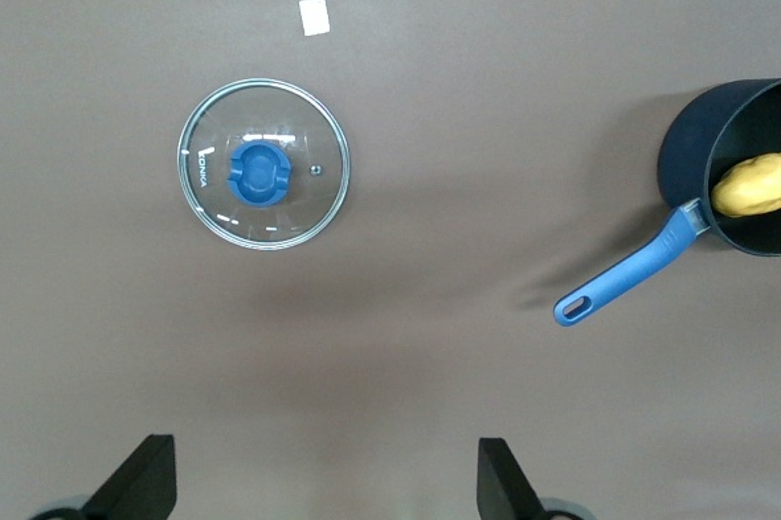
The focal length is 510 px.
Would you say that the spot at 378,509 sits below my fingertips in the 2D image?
Yes.
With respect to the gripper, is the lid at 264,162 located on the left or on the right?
Pretty sure it's left.
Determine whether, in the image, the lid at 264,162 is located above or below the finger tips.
The lid at 264,162 appears above the finger tips in the image.
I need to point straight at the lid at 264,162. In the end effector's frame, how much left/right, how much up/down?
Move the gripper 80 mm left and 119 mm up.
